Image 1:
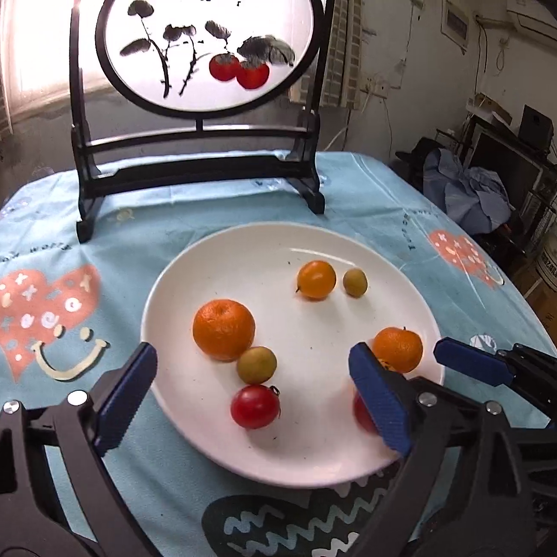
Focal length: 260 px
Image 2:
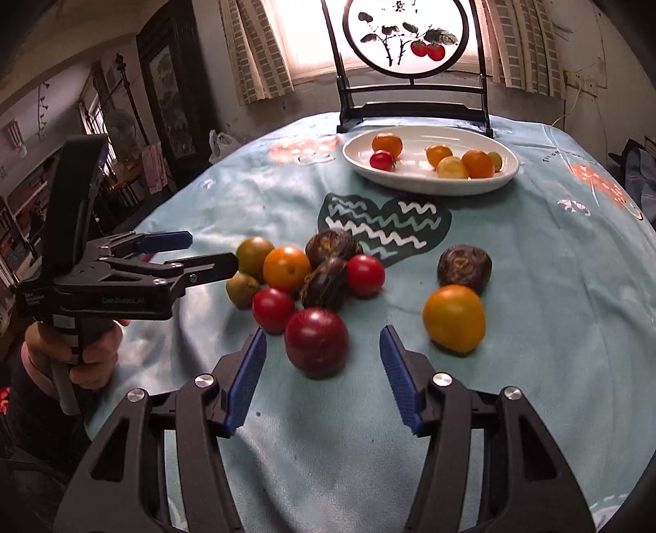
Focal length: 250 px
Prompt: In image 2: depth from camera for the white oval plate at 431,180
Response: 22.4 centimeters.

